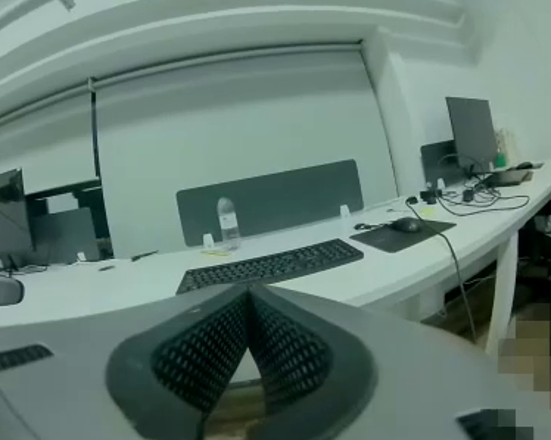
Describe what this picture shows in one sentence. A wide-angle view past a gripper's two dark, mesh-textured fingers shows a white office desk with a black keyboard, a clear plastic bottle, a mouse on a dark mat, cables and monitors, with pale blinds behind.
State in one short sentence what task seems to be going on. A gripper is held over an office desk, perhaps to pick up or tidy something, but the exact task isn't clear.
Give me the range from the camera to the keyboard at pixel <268, 264>. (in centimetres) No need to be exact. It's roughly 57 cm from the lens.
Find the depth of the point at <318, 121>. (in centimetres) No need to be exact. About 120 cm from the camera.
